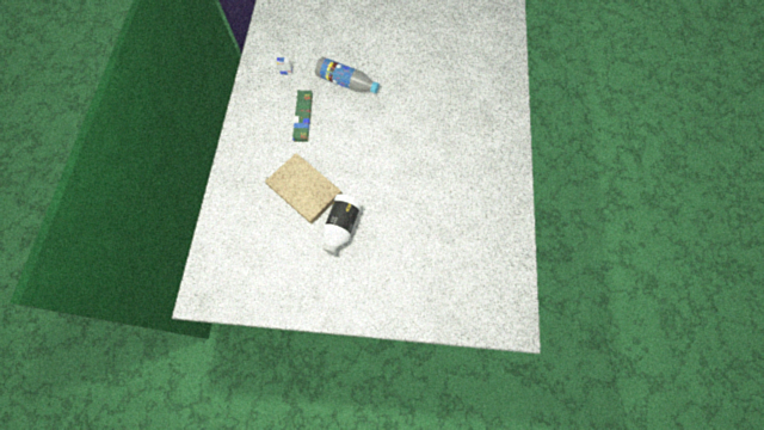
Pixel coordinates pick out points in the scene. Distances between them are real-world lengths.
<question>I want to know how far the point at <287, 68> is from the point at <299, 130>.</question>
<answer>Approximately 20.3cm</answer>
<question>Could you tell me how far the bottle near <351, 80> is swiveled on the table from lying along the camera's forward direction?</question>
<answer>Approximately 66°</answer>
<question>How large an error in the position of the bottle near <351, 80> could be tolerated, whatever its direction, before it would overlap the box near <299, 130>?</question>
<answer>Approximately 4.9cm</answer>
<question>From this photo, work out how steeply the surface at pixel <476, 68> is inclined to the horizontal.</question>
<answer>Approximately 0°</answer>
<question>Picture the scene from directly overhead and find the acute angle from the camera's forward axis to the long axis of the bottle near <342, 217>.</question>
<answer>Approximately 17°</answer>
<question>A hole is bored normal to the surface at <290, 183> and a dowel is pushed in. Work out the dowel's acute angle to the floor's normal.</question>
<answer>Approximately 0°</answer>
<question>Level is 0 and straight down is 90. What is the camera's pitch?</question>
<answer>Approximately 69°</answer>
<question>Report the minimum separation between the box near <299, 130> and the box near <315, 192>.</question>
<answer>Approximately 4.5cm</answer>
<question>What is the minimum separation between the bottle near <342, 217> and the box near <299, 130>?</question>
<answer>Approximately 19.2cm</answer>
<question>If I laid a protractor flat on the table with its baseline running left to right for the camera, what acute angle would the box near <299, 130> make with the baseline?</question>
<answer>Approximately 89°</answer>
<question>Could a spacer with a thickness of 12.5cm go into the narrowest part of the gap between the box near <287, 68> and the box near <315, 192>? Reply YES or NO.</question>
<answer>YES</answer>
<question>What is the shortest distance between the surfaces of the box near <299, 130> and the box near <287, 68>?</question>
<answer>Approximately 7.1cm</answer>
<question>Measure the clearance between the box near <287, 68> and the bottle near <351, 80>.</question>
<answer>Approximately 7.3cm</answer>
